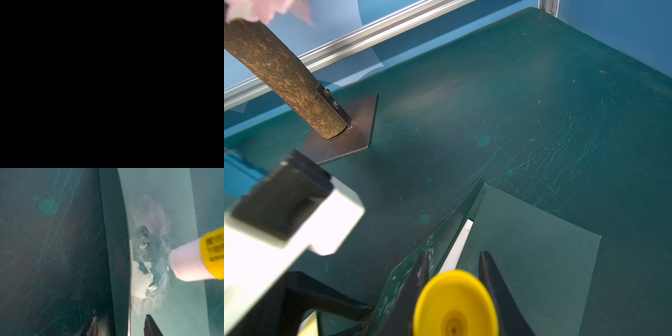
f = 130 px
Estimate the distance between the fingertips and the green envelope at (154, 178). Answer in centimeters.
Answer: 11.8 centimetres
